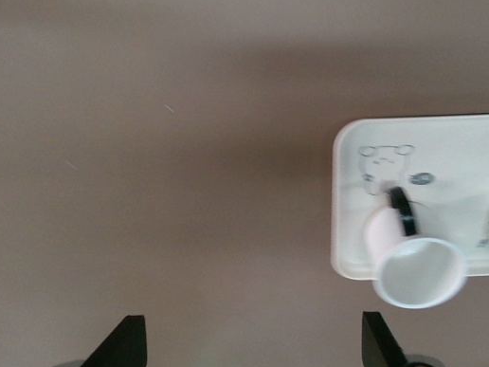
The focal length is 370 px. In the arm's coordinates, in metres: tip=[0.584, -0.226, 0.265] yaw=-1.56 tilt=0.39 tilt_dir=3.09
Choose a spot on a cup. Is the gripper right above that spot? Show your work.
Cup: pixel (426, 279)
Going straight down, the gripper lands at: (275, 126)
Gap right in the image ≈ 0.175 m
Gap up in the image ≈ -0.172 m
Image right, in the arm's axes = (cos(yaw), sin(yaw)) = (cos(-1.56), sin(-1.56)) = (0.011, -1.000)
Image up, in the arm's axes = (-sin(yaw), cos(yaw)) = (1.000, 0.011)
Move = gap right × image right + gap up × image up = 0.175 × (0.011, -1.000) + (-0.172) × (1.000, 0.011) = (-0.170, -0.177) m
New position = tip + move = (0.584, -0.226) + (-0.170, -0.177) = (0.414, -0.403) m
Length of the move = √((-0.170)² + (-0.177)²) = 0.245 m
Lined up (within 0.02 m)? 0.245 ≥ 0.02, so no
